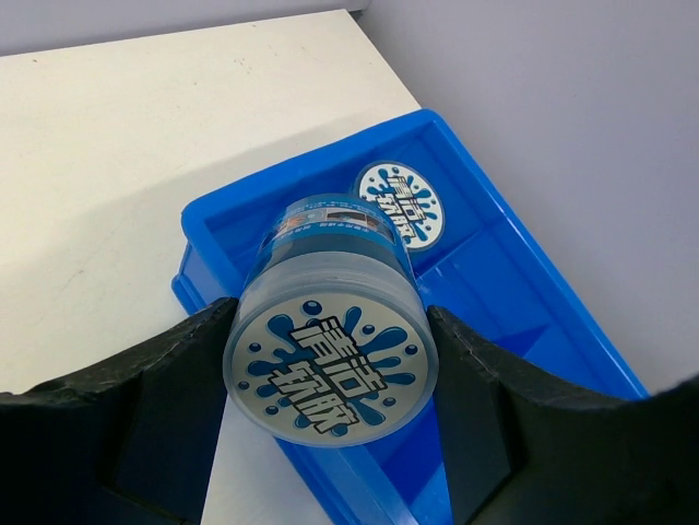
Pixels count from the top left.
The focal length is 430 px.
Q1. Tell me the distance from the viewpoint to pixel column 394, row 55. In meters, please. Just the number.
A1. 0.474

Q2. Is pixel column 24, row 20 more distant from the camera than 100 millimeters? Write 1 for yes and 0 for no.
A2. 1

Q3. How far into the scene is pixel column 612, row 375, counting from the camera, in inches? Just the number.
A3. 11.2

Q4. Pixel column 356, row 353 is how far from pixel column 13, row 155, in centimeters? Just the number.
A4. 24.8

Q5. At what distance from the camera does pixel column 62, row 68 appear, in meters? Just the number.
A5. 0.275

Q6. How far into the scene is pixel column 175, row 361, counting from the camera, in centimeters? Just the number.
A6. 8.5

